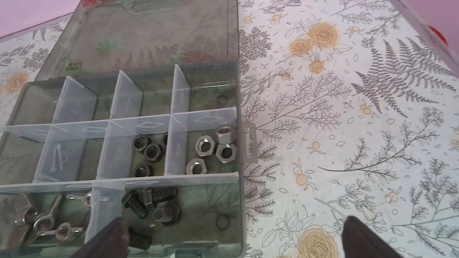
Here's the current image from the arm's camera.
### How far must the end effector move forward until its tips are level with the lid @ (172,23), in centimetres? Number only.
34.1

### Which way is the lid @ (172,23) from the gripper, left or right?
left

